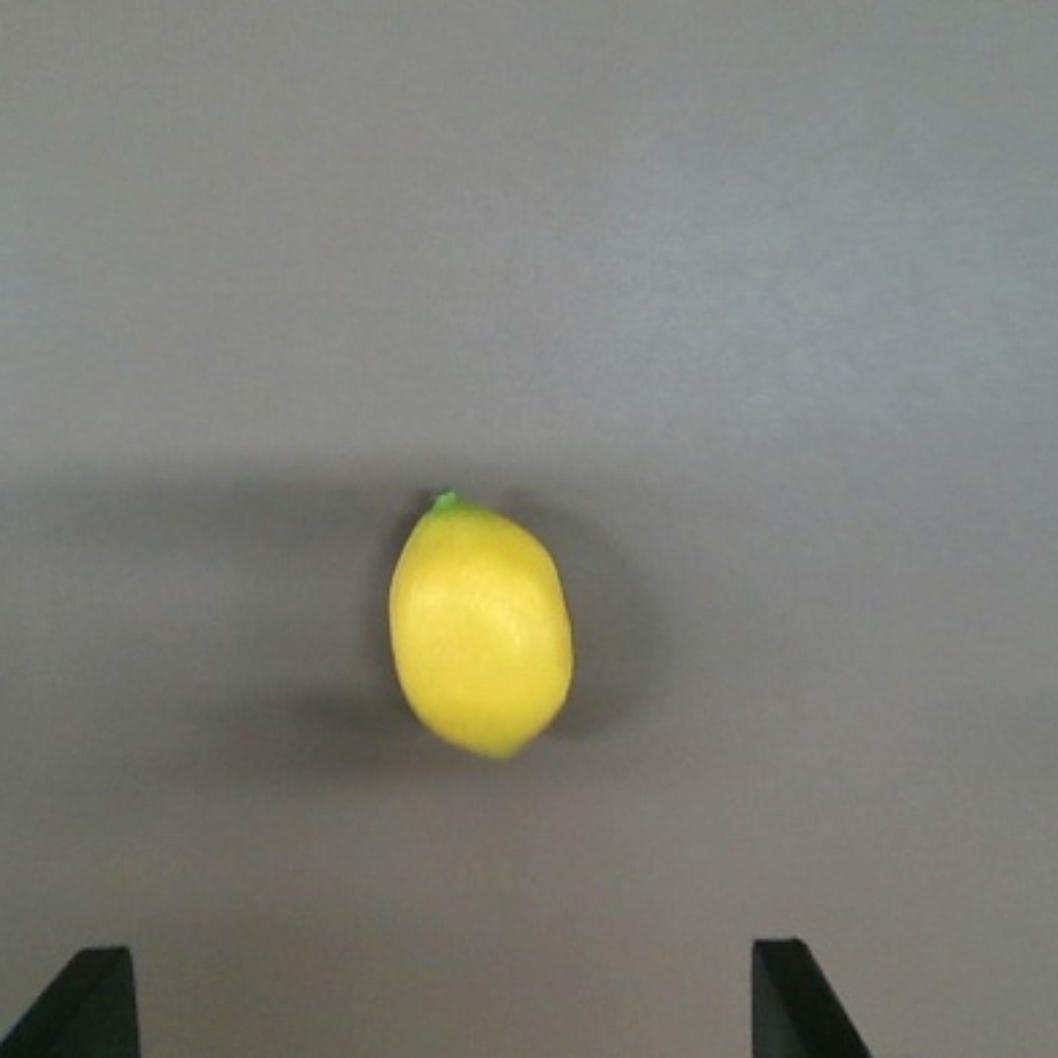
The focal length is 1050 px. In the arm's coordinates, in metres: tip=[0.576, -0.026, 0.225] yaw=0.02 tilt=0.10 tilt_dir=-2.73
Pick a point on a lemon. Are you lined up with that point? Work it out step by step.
Lemon: pixel (483, 639)
Going straight down, the gripper lands at: (526, 677)
Gap right in the picture ≈ -0.013 m
Gap up in the picture ≈ 0.012 m
Picture right, in the arm's axes = (cos(yaw), sin(yaw)) = (cos(0.02), sin(0.02)) = (1.000, 0.020)
Picture up, in the arm's axes = (-sin(yaw), cos(yaw)) = (-0.020, 1.000)
Move = gap right · picture right + gap up · picture up = -0.013 · (1.000, 0.020) + 0.012 · (-0.020, 1.000) = (-0.013, 0.012) m
Target = tip + move = (0.576, -0.026) + (-0.013, 0.012) = (0.563, -0.014) m
Distance to move = √((-0.013)² + 0.012²) = 0.018 m
Lined up (within 0.02 m)? 0.018 < 0.02, so yes
